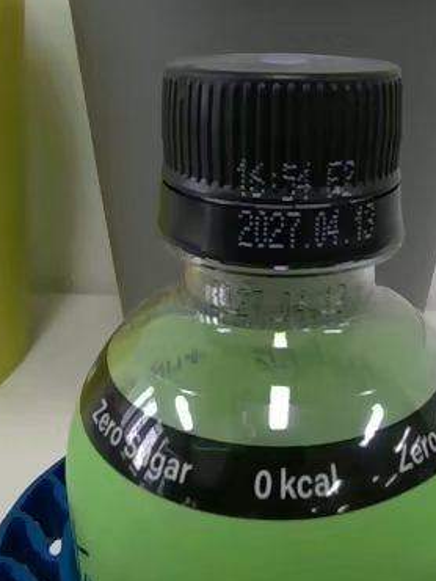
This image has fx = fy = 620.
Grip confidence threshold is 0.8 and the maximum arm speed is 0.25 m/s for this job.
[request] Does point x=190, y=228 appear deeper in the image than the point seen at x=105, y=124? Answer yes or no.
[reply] no
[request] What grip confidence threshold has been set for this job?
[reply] 0.8
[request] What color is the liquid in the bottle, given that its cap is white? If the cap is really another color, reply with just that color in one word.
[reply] Black
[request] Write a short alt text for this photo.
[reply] Close-up of the top of a clear bottle of green drink with a black cap.
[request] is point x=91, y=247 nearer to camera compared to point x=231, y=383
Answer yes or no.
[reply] no
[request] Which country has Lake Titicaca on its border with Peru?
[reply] Bolivia shares Lake Titicaca with Peru.
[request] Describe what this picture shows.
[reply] A capped bottle holding a green liquid stands in front of a gray surface, with a blue object at the lower left and something yellow at the left edge.
